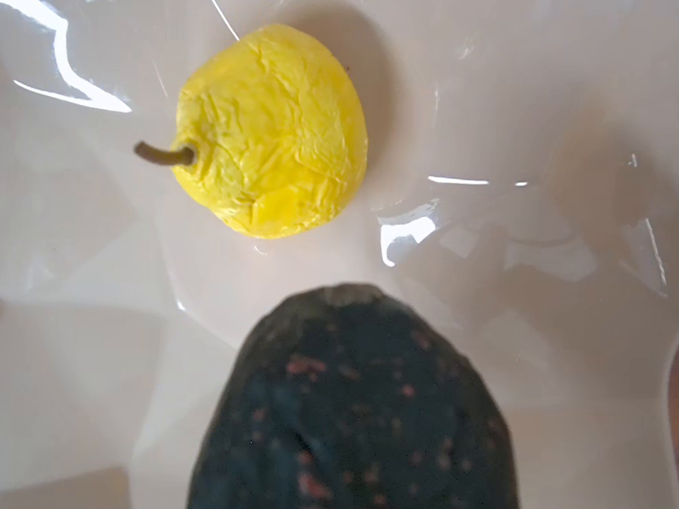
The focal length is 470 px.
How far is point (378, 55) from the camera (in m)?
0.14
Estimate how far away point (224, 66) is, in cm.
11.3
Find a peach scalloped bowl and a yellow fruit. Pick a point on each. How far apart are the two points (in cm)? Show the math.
Peach scalloped bowl: at (12, 306), depth ≈ 16.1 cm
Yellow fruit: at (269, 117), depth ≈ 11.0 cm
Offset across the image ≈ 10.6 cm
Depth offset = 16.1 - 11.0 = 5.1 cm
Total distance = √(offset across the image² + depth offset²) = √(10.6² + 5.1²) = 11.8 cm
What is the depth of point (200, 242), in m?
0.17
